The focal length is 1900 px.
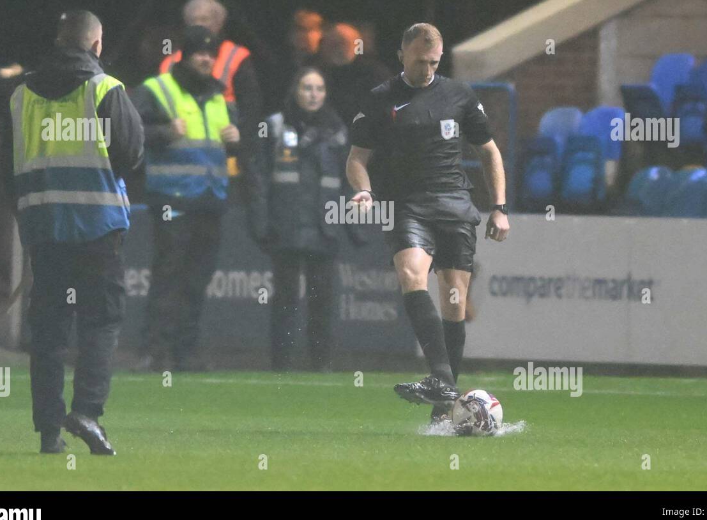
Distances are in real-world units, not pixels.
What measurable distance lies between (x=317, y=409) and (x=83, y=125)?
142 inches

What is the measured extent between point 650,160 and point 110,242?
32.1ft

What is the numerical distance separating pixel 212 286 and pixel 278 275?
805 mm

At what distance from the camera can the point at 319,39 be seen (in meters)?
19.0

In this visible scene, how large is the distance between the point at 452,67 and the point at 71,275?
397 inches

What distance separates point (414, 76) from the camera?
10.3 meters

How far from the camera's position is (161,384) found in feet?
42.8

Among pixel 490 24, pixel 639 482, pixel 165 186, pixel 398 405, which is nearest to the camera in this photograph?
pixel 639 482

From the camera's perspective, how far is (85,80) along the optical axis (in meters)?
8.60

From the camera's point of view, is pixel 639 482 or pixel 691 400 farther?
pixel 691 400

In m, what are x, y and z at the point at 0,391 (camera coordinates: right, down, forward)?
(-2.32, 0.86, 12.53)

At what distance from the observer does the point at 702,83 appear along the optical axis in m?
18.4

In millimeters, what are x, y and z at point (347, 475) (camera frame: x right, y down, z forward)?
(-27, 924, 8165)

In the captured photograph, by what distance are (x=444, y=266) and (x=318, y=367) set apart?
13.5ft

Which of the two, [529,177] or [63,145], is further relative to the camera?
[529,177]

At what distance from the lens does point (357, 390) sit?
13000mm

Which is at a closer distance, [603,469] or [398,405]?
[603,469]

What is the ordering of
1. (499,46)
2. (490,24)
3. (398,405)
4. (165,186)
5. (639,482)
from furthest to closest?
(490,24)
(499,46)
(165,186)
(398,405)
(639,482)

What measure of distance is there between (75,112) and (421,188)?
242 centimetres

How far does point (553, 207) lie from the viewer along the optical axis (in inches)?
619

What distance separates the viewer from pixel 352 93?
17.5 meters

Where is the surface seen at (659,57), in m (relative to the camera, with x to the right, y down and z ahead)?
(3.07, -2.03, 19.05)

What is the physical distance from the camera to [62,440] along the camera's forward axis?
885 cm
